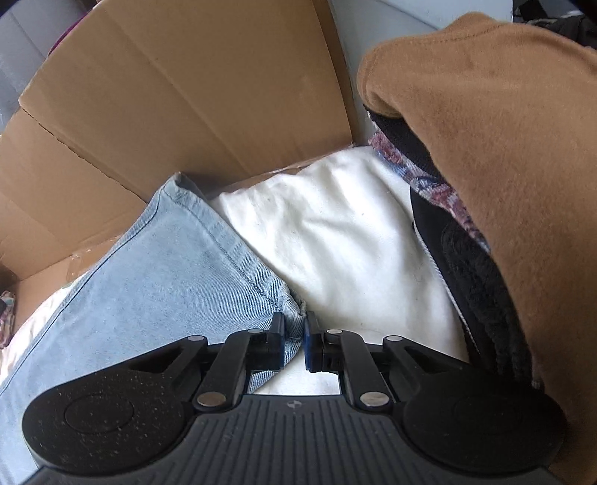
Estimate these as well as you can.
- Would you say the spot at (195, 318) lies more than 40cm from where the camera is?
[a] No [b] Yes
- a
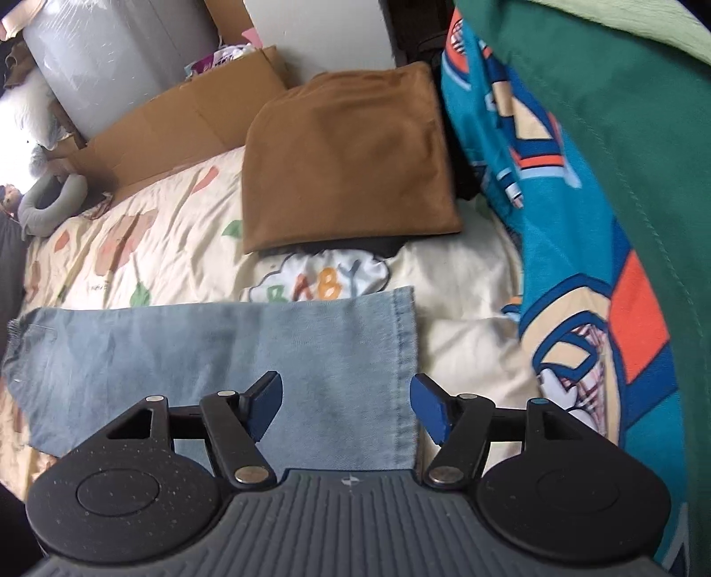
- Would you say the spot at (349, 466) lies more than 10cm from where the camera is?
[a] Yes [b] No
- a
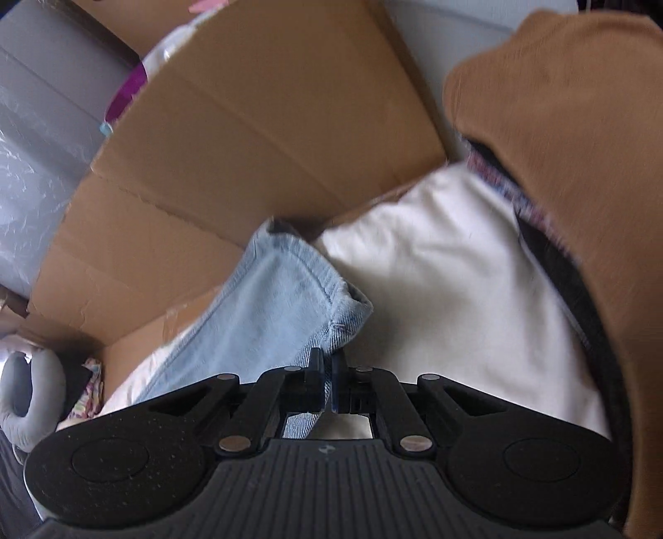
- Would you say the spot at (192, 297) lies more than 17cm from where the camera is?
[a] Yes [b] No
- a
